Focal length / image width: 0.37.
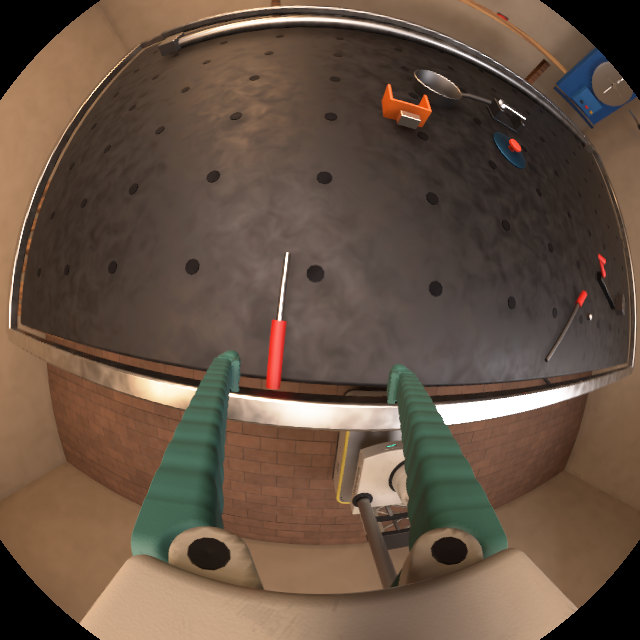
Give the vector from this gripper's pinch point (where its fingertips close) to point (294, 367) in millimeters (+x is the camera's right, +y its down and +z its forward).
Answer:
(-43, 20, 156)

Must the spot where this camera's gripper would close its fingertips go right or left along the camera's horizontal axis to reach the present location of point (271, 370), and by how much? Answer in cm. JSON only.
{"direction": "left", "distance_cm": 8.3}

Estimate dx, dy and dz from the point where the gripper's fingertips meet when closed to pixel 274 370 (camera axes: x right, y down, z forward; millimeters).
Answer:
(-77, 21, 126)

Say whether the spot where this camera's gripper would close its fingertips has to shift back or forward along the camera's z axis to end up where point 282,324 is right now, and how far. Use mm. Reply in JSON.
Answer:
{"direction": "forward", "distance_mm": 130}

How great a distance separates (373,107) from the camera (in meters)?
0.467

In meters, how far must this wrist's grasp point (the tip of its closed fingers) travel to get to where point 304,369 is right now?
0.160

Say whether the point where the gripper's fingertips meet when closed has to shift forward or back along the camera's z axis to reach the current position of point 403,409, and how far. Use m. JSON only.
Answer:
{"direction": "back", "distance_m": 0.121}

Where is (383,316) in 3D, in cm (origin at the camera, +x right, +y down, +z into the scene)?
(12.8, -0.7, 46.0)

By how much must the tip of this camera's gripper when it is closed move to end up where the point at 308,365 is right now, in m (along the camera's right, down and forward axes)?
(-0.015, 0.016, 0.157)

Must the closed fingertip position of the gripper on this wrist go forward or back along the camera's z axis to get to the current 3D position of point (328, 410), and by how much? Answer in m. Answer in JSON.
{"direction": "forward", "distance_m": 0.103}

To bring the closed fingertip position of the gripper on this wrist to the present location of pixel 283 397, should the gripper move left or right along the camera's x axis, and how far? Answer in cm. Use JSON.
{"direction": "left", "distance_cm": 5.9}

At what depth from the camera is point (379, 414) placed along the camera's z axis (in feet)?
1.321

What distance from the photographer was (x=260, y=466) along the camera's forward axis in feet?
4.184

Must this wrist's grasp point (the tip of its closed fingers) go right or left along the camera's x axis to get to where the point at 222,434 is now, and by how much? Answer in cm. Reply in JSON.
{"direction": "left", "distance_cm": 4.5}

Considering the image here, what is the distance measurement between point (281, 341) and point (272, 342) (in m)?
0.017

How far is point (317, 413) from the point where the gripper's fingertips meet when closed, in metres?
0.140

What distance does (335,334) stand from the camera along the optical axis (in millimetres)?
455

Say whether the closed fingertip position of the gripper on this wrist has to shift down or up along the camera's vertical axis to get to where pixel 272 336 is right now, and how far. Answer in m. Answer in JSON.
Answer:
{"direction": "up", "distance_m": 0.042}

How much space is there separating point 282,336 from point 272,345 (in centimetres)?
2.5

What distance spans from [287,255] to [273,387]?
0.823 feet
